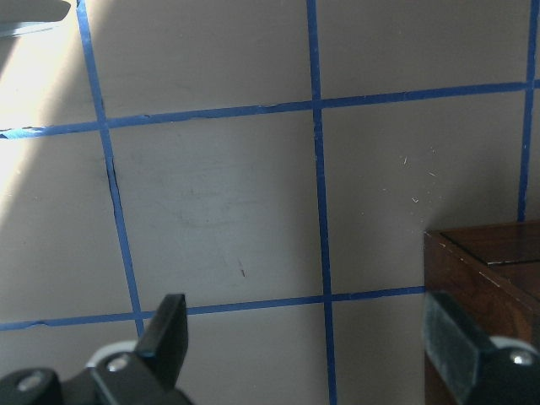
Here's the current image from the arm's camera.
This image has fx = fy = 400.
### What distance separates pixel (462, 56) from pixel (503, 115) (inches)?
3.2 in.

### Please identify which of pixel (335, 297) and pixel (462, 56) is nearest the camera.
Pixel (462, 56).

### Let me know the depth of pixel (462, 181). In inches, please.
18.3 in.

